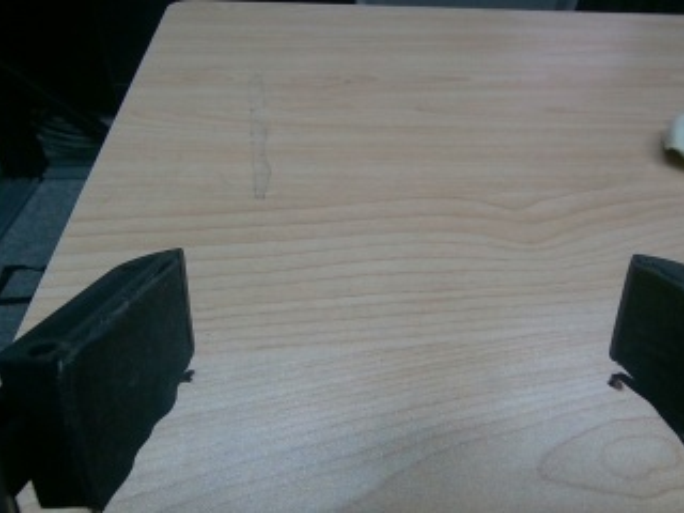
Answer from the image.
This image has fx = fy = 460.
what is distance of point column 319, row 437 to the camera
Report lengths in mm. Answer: I'd say 136 millimeters.
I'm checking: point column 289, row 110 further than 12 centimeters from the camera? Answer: Yes.
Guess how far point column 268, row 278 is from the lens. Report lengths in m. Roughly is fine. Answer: It's 0.18 meters away.
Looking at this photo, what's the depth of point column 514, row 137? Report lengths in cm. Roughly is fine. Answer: It's about 28 centimeters away.
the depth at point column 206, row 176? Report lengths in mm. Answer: Close to 237 millimeters.
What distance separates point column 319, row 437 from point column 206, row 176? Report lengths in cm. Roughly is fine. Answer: Roughly 15 centimeters.
